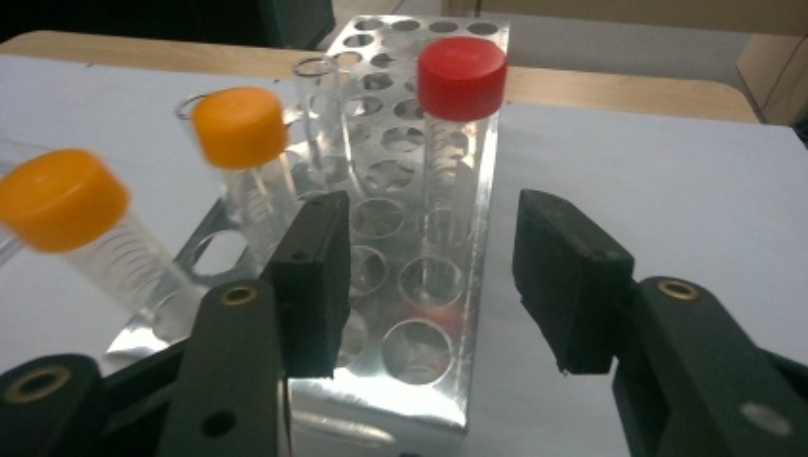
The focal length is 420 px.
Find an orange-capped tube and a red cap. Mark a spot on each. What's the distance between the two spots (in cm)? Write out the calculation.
Orange-capped tube: pixel (63, 195), depth ≈ 7.9 cm
Red cap: pixel (462, 61), depth ≈ 9.5 cm
Difference in the image plane ≈ 8.5 cm
Depth difference = 9.5 − 7.9 = 1.6 cm
Distance = √(difference in the image plane² + depth difference²) = √(8.5² + 1.6²) = 8.6 cm
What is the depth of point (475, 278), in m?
0.127
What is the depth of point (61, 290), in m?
0.220
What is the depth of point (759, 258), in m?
0.220
